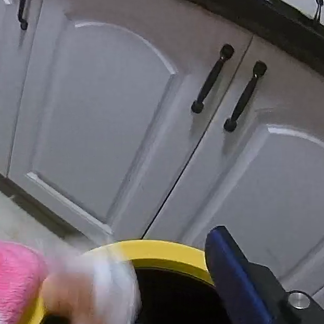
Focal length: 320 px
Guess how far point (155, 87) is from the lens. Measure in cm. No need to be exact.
55 cm.
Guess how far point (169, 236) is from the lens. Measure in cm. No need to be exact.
68 cm.
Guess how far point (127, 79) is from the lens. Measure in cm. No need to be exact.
56 cm.
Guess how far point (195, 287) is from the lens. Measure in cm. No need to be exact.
32 cm.
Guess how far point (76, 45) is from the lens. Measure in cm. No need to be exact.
56 cm.
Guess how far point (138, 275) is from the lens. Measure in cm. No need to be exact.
30 cm.
